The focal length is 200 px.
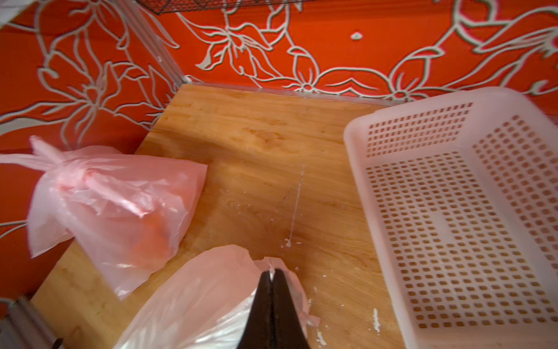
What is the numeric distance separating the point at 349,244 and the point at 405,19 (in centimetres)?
40.2

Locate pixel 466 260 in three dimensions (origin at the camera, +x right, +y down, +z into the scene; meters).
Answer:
(0.304, 0.132, 0.306)

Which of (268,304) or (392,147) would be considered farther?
(392,147)

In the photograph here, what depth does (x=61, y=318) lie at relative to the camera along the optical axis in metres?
0.441

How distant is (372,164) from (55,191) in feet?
1.840

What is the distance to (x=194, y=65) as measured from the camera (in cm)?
68.3

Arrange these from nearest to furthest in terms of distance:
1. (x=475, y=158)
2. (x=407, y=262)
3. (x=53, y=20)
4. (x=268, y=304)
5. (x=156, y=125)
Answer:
1. (x=268, y=304)
2. (x=407, y=262)
3. (x=475, y=158)
4. (x=53, y=20)
5. (x=156, y=125)

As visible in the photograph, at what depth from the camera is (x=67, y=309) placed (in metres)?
0.446

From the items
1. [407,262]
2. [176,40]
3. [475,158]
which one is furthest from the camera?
[176,40]

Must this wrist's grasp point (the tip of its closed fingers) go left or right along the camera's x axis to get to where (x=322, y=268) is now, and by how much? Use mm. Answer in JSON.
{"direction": "right", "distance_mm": 89}

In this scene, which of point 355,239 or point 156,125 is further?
point 156,125

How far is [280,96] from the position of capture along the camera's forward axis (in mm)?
577

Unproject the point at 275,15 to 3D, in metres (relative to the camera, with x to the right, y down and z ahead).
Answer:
(0.007, -0.327, 0.442)

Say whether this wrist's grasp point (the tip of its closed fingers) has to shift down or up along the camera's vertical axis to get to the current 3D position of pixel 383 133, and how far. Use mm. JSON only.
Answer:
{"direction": "up", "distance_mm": 116}

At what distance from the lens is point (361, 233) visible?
1.196 ft

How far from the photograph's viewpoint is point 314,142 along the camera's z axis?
1.570 ft

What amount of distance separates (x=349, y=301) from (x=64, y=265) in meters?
0.689

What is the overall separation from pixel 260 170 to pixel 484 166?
0.422 m

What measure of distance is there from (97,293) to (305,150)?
57.1 centimetres

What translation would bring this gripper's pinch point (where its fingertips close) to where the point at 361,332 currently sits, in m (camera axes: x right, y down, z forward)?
(0.137, 0.185, 0.208)

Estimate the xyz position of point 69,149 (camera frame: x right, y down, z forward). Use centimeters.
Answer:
(-55.3, -5.1, 53.0)

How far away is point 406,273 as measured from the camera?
317mm

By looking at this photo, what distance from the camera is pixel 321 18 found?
0.413 metres

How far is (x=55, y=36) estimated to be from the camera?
463mm

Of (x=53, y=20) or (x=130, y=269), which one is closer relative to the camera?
(x=130, y=269)

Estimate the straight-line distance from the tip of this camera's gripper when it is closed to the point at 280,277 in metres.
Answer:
0.011

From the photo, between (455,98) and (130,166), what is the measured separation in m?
0.557
